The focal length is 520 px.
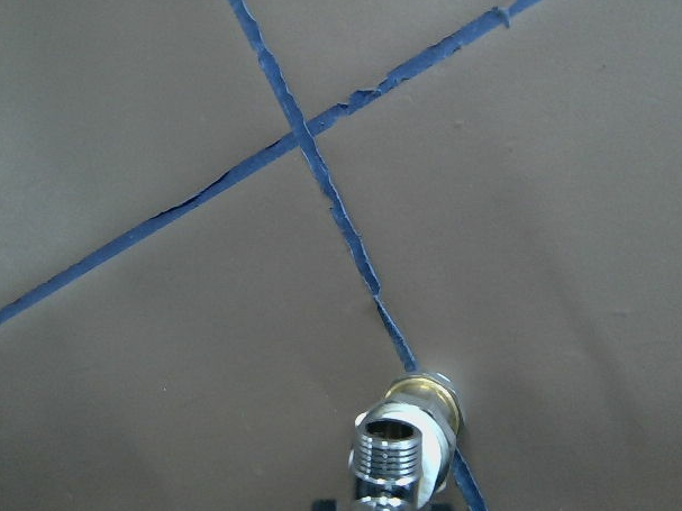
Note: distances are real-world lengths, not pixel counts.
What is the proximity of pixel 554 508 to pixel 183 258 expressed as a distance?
25.5 centimetres

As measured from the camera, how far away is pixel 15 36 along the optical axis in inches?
14.79

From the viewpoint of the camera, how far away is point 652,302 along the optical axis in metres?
0.255

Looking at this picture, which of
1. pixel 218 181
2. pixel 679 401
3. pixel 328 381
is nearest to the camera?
pixel 679 401

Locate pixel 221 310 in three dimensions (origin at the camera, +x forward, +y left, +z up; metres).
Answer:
(0.325, 0.075, -0.035)

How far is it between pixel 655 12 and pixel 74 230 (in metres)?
0.370

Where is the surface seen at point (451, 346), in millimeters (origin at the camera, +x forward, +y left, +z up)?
(283, -60, -50)

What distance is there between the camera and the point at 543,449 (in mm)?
270

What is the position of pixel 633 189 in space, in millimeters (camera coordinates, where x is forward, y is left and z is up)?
(257, -144, 33)

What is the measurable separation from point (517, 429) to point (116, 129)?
1.018 feet

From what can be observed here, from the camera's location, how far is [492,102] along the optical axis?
0.277m

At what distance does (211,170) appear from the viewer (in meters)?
0.327

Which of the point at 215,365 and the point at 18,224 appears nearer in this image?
the point at 215,365

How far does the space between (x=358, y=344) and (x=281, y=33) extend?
0.630 feet

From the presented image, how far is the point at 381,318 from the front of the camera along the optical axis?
0.968ft

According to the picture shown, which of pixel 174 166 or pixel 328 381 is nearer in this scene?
pixel 328 381

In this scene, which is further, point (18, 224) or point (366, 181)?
point (18, 224)

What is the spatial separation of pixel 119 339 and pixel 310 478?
6.16 inches

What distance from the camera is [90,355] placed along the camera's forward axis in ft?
1.167

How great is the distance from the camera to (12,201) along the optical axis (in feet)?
1.234

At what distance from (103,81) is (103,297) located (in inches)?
5.78

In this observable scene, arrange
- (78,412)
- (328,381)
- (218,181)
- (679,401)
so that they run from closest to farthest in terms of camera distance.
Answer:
(679,401) < (328,381) < (218,181) < (78,412)

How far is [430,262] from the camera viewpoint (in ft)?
0.941
